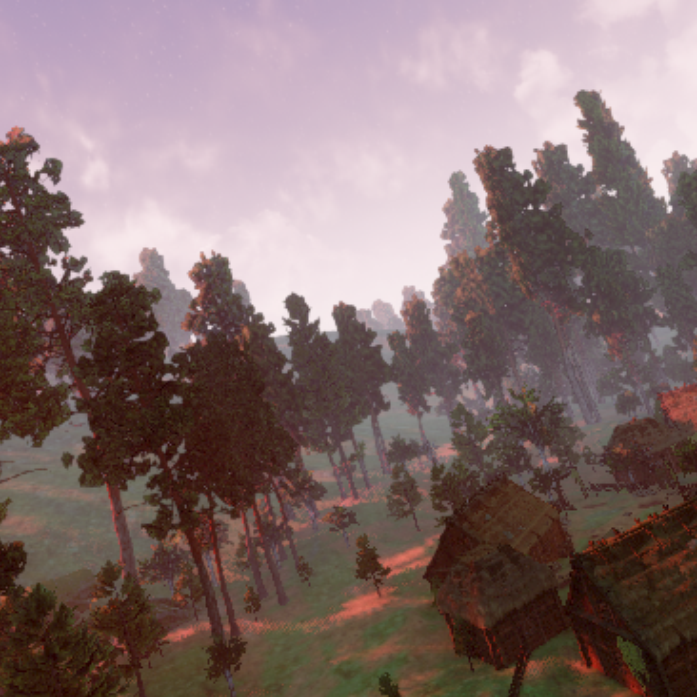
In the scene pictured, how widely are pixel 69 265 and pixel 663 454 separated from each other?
7552cm

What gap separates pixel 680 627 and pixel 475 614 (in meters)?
13.4

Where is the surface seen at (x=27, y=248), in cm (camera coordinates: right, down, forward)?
(-3959, -1266, 7648)

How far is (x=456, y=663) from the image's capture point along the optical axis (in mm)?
46112

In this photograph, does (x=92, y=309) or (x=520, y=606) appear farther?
(x=92, y=309)

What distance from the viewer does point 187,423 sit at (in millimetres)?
57231

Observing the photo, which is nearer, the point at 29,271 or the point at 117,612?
the point at 117,612

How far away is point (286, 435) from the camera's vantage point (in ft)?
246

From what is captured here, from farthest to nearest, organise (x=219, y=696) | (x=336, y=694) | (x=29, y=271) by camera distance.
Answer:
(x=29, y=271) → (x=219, y=696) → (x=336, y=694)

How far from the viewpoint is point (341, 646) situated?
180ft

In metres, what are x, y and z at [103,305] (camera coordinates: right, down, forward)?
(-23.52, -4.37, 59.91)

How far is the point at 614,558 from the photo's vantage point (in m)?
37.8

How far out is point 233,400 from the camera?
7023cm

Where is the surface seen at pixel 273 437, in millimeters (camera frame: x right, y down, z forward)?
(-8704, 10143, 73841)

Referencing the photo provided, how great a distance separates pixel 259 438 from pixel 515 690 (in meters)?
40.8

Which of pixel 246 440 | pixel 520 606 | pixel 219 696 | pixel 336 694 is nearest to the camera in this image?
pixel 520 606

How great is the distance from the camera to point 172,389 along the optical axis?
60.8 metres

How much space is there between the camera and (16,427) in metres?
63.0

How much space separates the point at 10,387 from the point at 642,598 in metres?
55.7

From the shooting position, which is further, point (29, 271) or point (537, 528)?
point (29, 271)

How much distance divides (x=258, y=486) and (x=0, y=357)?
32.6 m

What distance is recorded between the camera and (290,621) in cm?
6559

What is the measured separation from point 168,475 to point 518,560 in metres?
29.2
